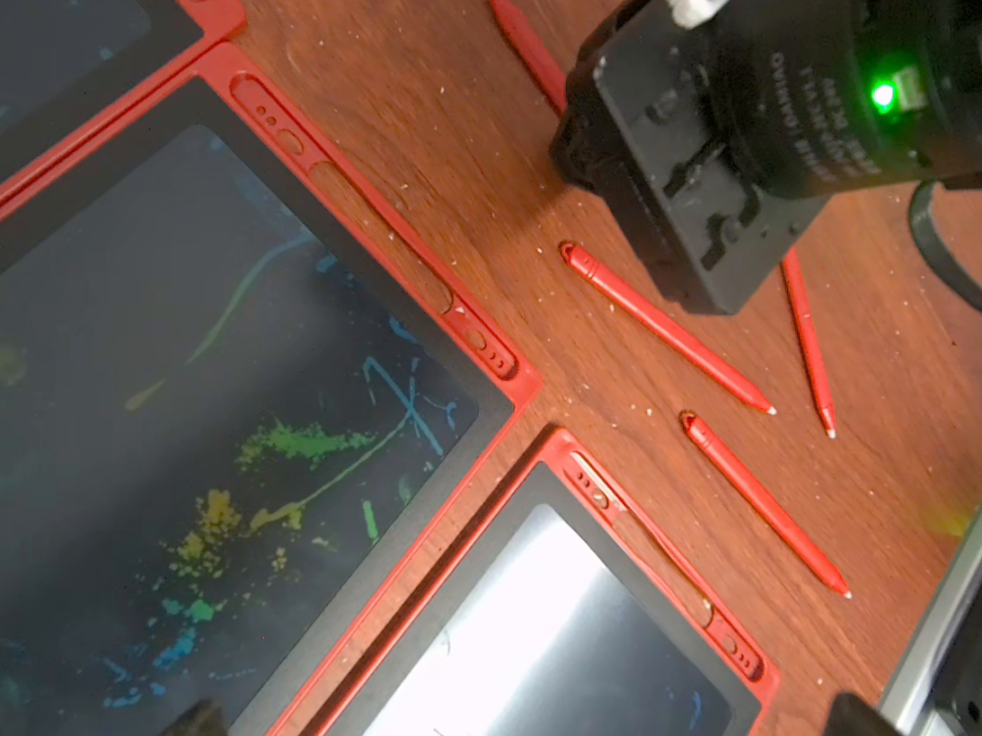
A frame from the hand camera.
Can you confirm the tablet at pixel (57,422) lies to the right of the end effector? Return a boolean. False
